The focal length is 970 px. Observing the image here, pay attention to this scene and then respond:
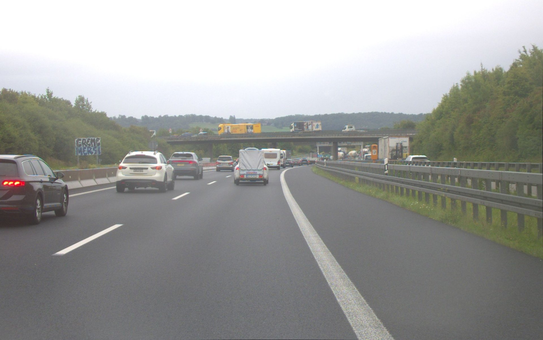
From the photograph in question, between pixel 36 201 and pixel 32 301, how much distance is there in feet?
32.0

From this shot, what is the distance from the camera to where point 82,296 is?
10.4m

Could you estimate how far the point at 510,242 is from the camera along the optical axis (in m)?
16.9

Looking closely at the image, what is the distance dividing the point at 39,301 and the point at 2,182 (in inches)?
371

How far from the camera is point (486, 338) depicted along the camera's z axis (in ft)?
26.7

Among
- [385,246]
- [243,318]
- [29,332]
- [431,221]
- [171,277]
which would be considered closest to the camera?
[29,332]

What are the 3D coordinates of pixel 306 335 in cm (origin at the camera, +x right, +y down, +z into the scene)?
(31, 141, 815)

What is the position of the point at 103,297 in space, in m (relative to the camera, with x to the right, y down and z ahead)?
(-1.76, 1.37, 10.25)

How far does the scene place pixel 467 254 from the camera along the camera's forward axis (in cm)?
1502

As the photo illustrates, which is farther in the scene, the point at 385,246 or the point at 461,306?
the point at 385,246

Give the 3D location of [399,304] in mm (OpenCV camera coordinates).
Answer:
(1338, 1409, 10000)

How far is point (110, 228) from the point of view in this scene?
19.4 metres

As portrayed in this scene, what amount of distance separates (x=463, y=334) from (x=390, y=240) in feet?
29.5

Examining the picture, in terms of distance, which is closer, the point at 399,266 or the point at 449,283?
the point at 449,283

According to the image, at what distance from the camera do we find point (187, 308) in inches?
375

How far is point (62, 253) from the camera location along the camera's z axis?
14.4 meters

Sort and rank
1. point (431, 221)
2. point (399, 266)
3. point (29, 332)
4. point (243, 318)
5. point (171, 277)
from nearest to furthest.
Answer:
point (29, 332), point (243, 318), point (171, 277), point (399, 266), point (431, 221)

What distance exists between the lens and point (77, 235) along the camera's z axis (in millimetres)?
17733

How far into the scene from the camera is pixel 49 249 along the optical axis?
1526cm

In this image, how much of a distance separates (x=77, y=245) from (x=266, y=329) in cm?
800

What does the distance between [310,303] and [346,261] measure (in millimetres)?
3693

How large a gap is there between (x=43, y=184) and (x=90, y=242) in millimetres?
4145
